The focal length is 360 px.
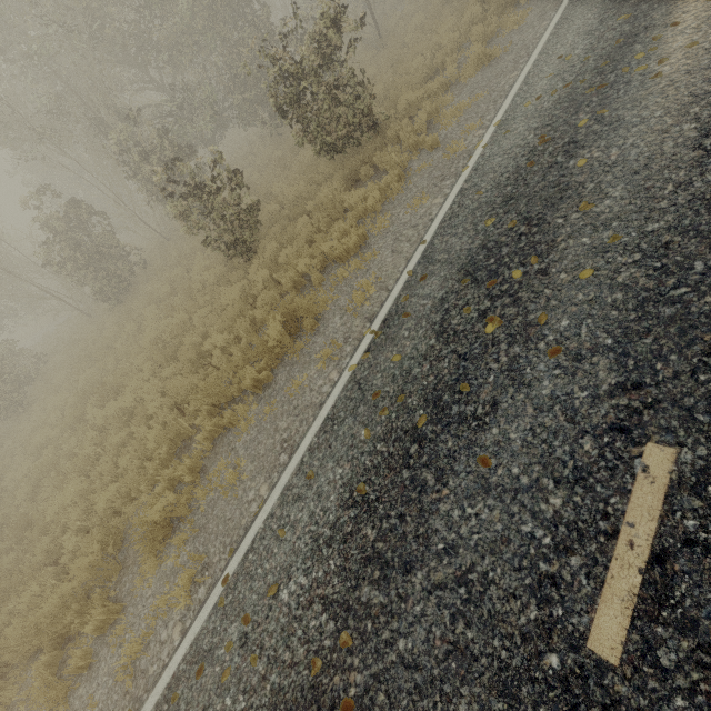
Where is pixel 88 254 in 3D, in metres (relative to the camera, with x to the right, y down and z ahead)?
(-11.30, -4.25, 15.04)

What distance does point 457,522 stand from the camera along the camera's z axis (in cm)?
321

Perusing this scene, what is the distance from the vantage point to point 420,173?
789 centimetres

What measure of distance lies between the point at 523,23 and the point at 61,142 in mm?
17574

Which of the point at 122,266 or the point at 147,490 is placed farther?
the point at 122,266

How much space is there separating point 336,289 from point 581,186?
4291 mm

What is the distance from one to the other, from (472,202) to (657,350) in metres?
3.81

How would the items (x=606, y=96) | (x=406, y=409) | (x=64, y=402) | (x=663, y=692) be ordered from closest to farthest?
(x=663, y=692) < (x=406, y=409) < (x=606, y=96) < (x=64, y=402)

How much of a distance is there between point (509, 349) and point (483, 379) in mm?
436

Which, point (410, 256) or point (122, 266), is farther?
point (122, 266)

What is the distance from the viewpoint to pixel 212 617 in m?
4.26

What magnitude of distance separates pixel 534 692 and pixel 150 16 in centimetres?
2076

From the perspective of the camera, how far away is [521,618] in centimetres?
260

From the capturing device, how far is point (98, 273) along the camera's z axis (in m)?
16.2

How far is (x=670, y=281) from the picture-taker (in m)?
3.32

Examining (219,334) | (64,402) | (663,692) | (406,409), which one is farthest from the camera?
(64,402)

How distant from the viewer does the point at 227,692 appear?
11.8 ft

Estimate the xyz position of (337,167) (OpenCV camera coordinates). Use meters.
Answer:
(-0.54, -5.57, 10.51)

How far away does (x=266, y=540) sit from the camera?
14.6 ft

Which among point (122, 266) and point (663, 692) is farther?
point (122, 266)

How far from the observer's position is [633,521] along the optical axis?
2.54 m

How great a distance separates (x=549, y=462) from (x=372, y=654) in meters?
2.22

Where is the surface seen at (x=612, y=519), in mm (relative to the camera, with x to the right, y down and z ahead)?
(1891, 1205, 2613)
